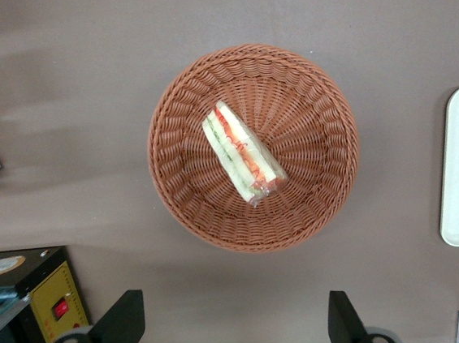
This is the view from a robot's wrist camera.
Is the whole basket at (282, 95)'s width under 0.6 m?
yes
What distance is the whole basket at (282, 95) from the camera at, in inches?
17.7 in
